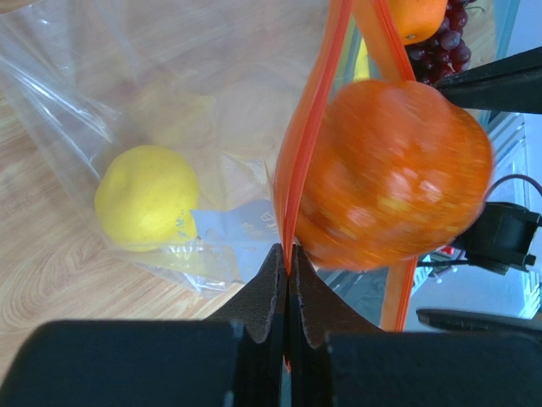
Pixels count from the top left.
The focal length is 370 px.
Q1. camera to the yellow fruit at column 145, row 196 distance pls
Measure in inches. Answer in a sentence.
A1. The yellow fruit at column 145, row 196 lies at roughly 9.7 inches from the camera.

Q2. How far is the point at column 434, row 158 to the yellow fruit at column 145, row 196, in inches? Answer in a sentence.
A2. The distance separating the point at column 434, row 158 and the yellow fruit at column 145, row 196 is roughly 7.5 inches.

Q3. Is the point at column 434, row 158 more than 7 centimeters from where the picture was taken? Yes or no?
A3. Yes

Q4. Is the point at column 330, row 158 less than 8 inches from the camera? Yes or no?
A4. Yes

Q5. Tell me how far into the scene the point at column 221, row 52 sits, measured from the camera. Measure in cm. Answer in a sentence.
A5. The point at column 221, row 52 has a depth from the camera of 31.9 centimeters.

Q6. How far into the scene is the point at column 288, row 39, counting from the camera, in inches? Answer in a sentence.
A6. The point at column 288, row 39 appears at a camera distance of 13.9 inches.

